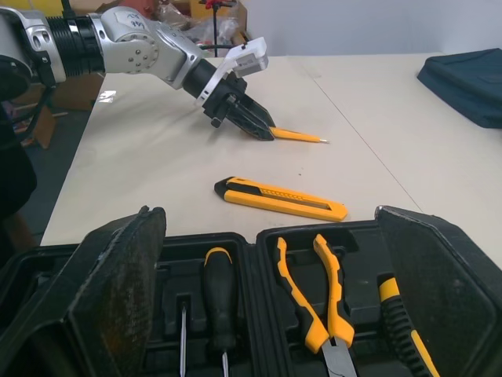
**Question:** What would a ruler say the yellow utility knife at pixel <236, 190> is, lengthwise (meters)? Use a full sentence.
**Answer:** The estimate for the length of the yellow utility knife at pixel <236, 190> is 0.141 meters.

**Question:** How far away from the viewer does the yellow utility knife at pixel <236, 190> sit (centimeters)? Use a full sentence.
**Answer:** The camera sees the yellow utility knife at pixel <236, 190> at a depth of 32.9 centimeters.

